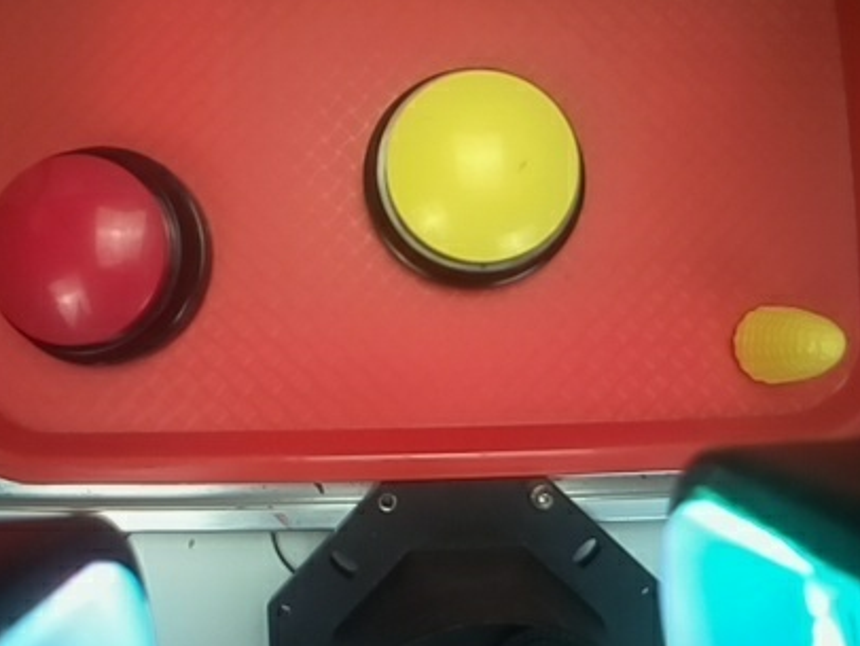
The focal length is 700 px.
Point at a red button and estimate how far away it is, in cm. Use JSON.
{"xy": [75, 240], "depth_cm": 24.1}
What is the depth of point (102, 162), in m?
0.252
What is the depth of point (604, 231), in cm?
28.6
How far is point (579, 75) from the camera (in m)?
0.289
